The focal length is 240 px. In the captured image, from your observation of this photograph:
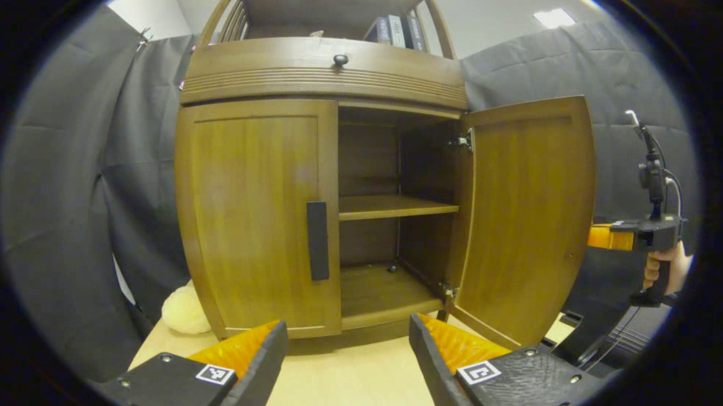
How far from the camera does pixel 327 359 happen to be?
0.473 metres

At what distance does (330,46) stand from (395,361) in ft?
2.697

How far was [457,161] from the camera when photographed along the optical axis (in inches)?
19.61

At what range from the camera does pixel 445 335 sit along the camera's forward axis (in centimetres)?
11.5

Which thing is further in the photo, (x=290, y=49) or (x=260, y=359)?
(x=290, y=49)

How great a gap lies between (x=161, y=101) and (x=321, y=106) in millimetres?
1019

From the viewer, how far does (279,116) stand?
0.352 m

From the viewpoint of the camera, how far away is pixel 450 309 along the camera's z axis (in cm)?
52.1

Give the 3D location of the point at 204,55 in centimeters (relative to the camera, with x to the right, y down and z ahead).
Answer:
(-29.7, -32.9, 29.2)

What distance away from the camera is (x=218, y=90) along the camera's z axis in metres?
0.315

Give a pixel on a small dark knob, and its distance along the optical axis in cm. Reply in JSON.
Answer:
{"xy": [341, 60], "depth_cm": 35.5}

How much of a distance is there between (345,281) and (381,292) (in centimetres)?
14.1

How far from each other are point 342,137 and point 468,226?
20.89 inches

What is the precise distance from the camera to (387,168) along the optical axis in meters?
0.842

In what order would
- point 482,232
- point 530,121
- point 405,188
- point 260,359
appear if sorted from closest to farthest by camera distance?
point 260,359
point 530,121
point 482,232
point 405,188

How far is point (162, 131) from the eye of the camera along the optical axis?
739 millimetres

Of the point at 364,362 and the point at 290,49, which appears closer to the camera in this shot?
the point at 290,49

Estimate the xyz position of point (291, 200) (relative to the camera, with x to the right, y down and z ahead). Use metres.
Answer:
(-0.116, -0.004, 0.380)
